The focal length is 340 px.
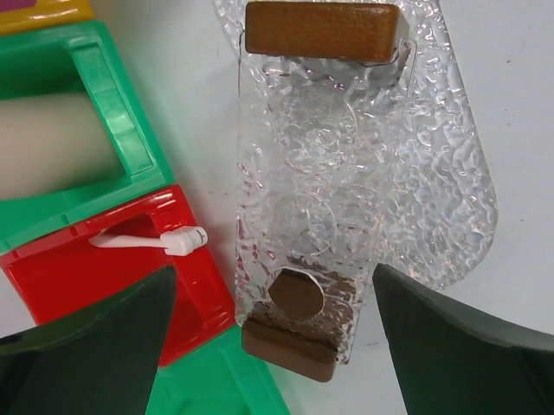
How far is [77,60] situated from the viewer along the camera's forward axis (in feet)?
0.73

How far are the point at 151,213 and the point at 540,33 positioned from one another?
0.25 metres

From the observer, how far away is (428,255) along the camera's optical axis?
0.22 metres

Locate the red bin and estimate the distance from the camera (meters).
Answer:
[60,285], 0.315 meters

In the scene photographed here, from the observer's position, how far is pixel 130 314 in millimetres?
91

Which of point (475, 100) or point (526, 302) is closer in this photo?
point (475, 100)

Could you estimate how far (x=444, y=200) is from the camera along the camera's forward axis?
206 millimetres

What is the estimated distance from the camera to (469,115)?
184 millimetres

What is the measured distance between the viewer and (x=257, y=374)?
284 millimetres

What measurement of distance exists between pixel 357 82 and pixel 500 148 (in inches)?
3.98

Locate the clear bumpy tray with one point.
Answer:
[347, 173]

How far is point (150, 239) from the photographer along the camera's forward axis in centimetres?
25.3

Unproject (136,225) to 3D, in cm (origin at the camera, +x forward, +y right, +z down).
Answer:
(27.9, -11.9, 1.2)

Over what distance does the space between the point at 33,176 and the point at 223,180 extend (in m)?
0.13

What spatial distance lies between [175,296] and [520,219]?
0.19m

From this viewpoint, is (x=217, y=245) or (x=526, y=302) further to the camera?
(x=217, y=245)

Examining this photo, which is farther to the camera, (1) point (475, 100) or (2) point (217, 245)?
(2) point (217, 245)

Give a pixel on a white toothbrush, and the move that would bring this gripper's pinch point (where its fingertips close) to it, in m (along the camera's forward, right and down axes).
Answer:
[147,239], offset (0.105, -0.098, 0.005)

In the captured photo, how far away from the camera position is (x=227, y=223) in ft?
0.92

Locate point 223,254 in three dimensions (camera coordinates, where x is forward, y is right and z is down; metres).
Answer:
(0.293, -0.049, 0.039)
